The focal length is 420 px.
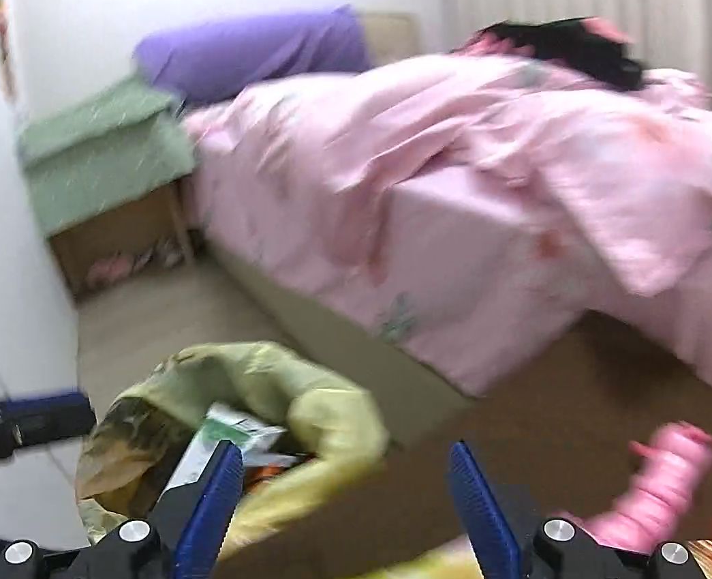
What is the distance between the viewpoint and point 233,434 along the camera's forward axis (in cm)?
34.3

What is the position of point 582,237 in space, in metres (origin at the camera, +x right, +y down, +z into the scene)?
(0.205, -0.052, 0.342)

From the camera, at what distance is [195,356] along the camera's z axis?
36.0 cm

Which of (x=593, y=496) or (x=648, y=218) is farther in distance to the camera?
(x=648, y=218)

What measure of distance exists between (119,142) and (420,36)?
1910 millimetres

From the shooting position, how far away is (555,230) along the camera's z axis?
36.6 cm

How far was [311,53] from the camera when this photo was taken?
1.863 metres

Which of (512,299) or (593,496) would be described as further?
(512,299)

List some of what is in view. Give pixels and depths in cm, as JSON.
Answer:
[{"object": "green-covered side table", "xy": [107, 170], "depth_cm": 138.2}, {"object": "yellow-green bag", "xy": [332, 410], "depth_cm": 27.0}, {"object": "pink cover", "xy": [482, 191], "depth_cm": 46.0}]

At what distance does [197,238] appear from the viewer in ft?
6.032

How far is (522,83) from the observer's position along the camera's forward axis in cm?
53.7

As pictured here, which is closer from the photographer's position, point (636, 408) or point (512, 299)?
point (636, 408)

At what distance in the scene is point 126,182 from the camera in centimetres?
143.4

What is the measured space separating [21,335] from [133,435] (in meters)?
0.740

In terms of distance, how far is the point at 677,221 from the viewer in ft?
0.813

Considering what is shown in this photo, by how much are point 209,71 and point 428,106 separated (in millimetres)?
1520

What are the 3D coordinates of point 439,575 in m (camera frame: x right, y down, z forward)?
(0.040, 0.130, 0.159)

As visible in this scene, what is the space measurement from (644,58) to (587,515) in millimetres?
2152
